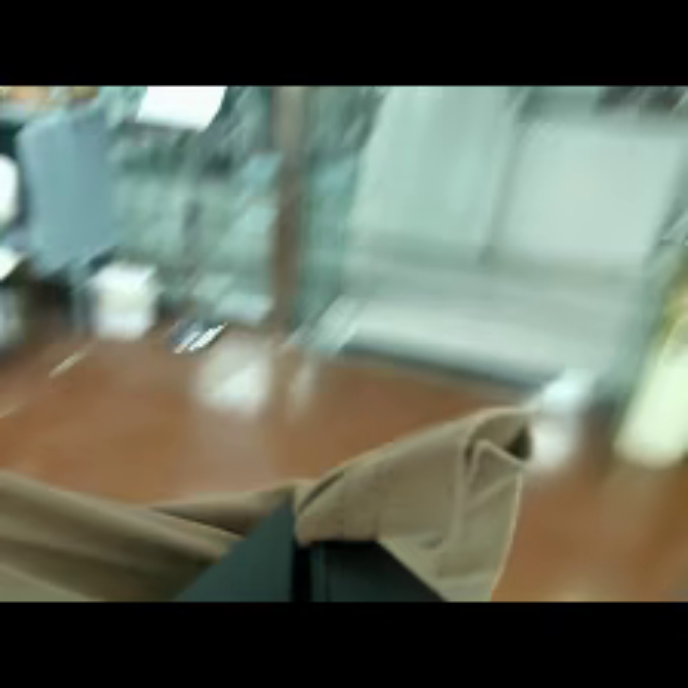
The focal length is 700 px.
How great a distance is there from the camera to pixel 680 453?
3.971ft

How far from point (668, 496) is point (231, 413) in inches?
28.94

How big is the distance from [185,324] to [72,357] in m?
0.258

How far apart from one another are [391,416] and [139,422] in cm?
45.1

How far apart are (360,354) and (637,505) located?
1.925 feet

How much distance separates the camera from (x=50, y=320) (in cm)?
151.9

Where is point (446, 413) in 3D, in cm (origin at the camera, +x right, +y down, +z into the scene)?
(27.3, 5.7, 129.9)

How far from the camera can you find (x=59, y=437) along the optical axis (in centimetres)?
118.5

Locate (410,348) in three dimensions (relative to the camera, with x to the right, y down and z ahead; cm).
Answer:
(23.7, -7.2, 149.7)

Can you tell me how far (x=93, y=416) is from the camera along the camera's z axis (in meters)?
1.242

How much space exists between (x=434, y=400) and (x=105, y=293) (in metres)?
0.731

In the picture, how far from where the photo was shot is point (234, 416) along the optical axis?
126.1 centimetres

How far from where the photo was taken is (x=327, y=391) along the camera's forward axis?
1341mm

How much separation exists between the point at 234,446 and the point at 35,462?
320 millimetres

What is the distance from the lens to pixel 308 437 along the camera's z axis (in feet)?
3.992

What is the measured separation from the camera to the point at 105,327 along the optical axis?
4.947 feet

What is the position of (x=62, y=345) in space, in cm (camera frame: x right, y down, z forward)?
(-48.1, -7.5, 143.7)

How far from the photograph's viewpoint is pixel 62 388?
130.9 centimetres
